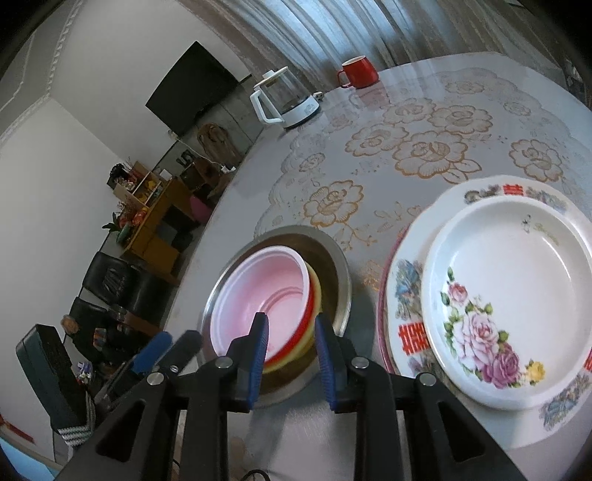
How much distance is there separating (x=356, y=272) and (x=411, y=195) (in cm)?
11.2

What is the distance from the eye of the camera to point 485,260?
0.417ft

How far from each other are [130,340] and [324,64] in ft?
9.95

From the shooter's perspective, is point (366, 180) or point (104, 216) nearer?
point (366, 180)

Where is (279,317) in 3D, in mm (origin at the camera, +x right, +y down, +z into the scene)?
(-11, 60, 224)

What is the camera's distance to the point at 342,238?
255mm

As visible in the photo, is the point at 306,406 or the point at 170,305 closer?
the point at 306,406

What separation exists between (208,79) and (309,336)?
2.26 metres

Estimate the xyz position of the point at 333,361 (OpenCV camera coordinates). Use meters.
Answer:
(0.016, 0.038, 0.078)

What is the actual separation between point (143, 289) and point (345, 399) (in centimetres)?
267.0

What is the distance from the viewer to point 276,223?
352 millimetres

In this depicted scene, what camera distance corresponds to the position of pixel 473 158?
19.2 cm

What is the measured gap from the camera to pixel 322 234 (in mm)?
199

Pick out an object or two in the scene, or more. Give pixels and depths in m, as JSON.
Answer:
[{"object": "basin", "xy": [339, 259], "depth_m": 0.171}]

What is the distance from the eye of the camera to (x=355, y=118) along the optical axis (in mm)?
406

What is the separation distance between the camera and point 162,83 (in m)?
1.47

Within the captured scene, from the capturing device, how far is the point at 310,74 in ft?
4.40

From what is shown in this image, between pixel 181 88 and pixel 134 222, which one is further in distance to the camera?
pixel 134 222
